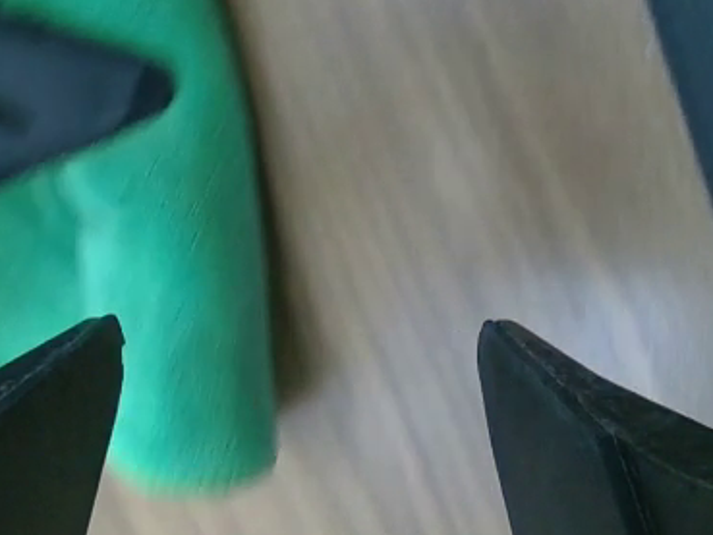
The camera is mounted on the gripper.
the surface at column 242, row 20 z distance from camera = 0.194 metres
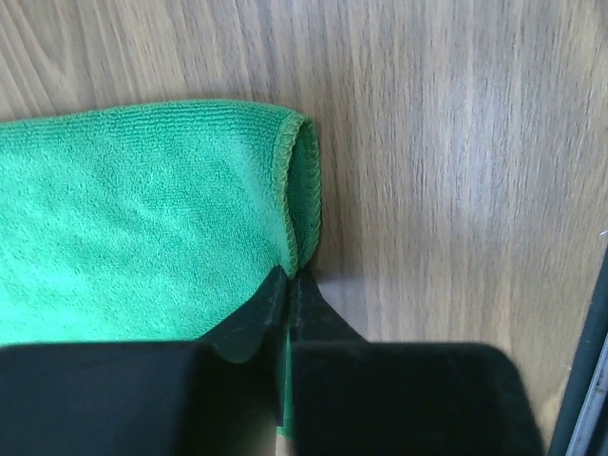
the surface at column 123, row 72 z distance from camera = 0.126 metres
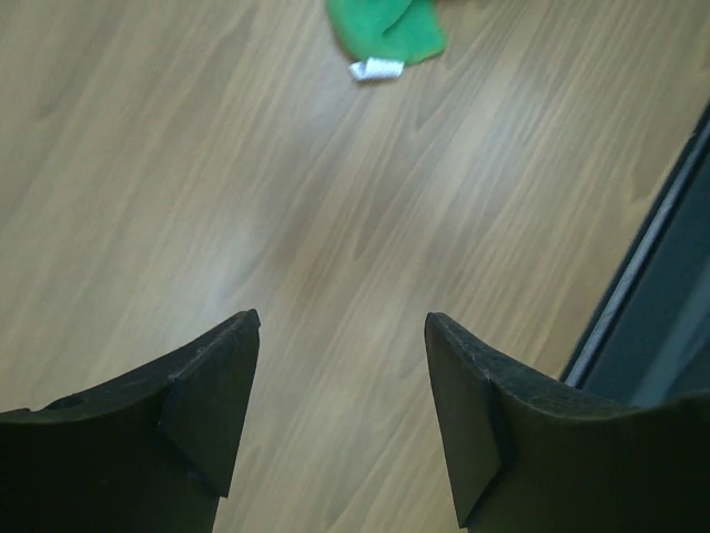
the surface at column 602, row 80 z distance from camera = 0.308 metres
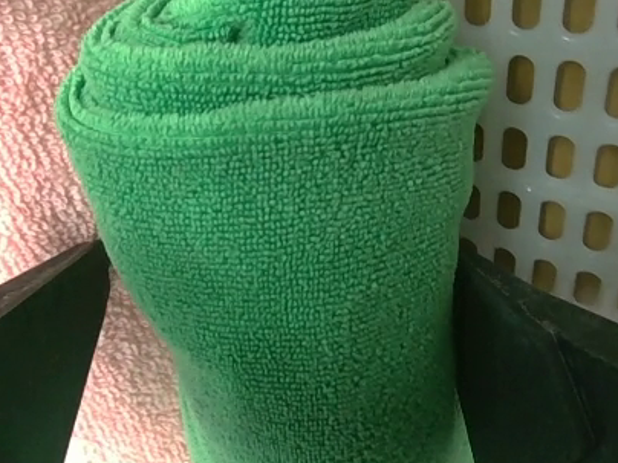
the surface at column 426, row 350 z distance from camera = 0.116 metres
